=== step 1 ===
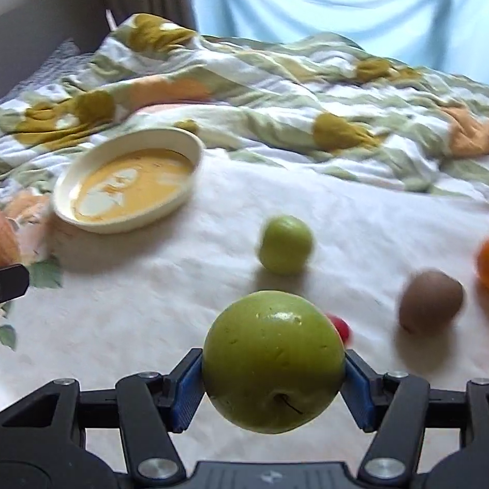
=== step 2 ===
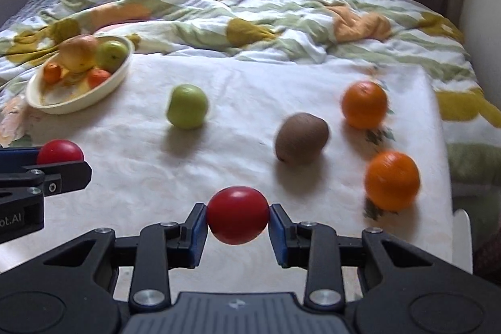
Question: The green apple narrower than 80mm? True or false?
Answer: True.

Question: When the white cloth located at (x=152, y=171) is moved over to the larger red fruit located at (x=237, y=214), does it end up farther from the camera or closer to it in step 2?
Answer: closer

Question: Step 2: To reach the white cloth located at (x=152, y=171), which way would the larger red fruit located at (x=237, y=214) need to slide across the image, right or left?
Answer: left

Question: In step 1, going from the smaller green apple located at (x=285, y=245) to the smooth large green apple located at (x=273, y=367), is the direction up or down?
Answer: down

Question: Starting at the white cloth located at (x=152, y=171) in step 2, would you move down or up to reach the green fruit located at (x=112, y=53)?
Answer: up

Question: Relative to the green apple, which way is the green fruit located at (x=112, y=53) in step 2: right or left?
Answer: left

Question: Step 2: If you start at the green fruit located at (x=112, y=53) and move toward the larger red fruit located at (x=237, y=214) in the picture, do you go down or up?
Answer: down

